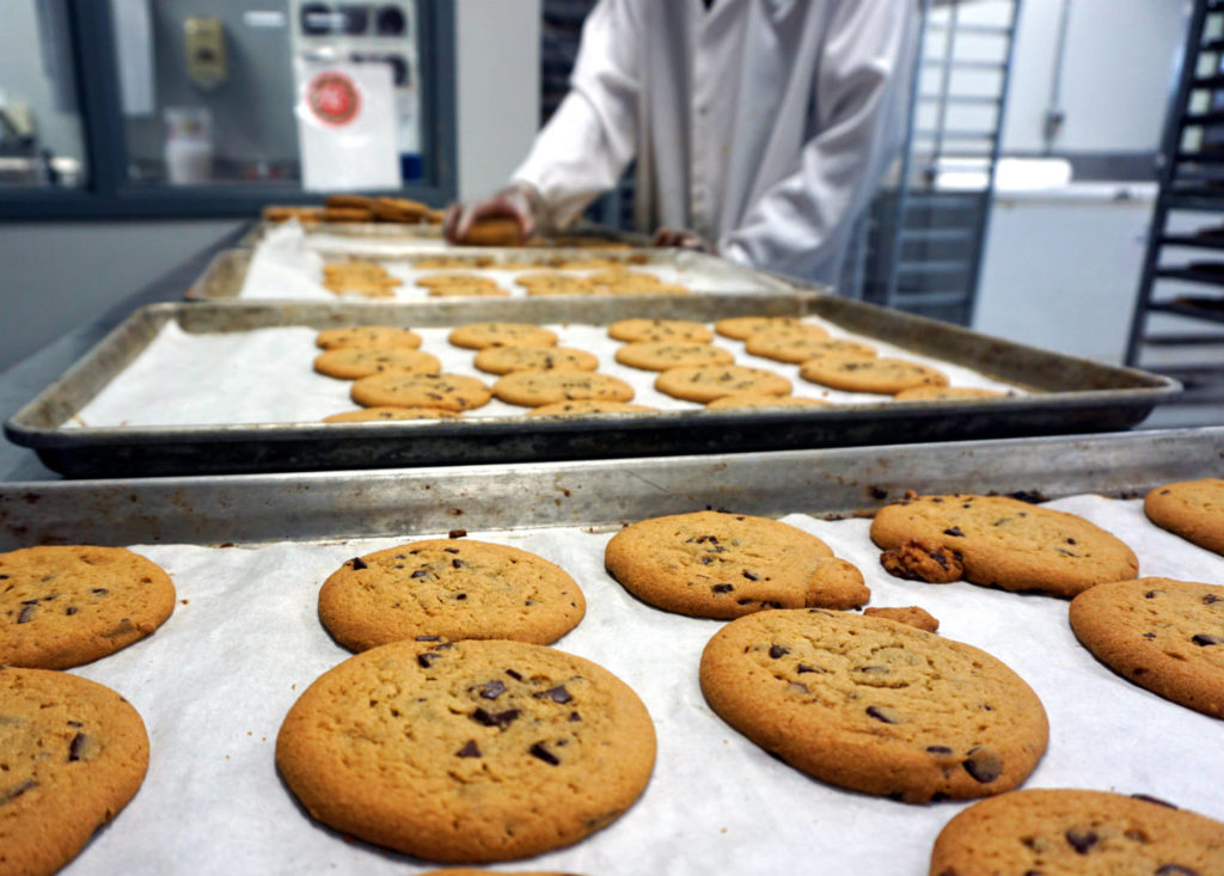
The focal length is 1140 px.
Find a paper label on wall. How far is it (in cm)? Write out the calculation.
Location: (347, 126)
Edges: (337, 63), (356, 189)
Apparent size = sqrt((356 - 337)**2 + (189 - 63)**2) = 127 px
Real size ~ 23.5 cm
Depth = focal length * real size / apparent size = 1140 * 23.5 / 127 = 210.9 cm
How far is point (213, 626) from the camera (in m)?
0.663
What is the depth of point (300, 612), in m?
0.674
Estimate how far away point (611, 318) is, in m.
1.125
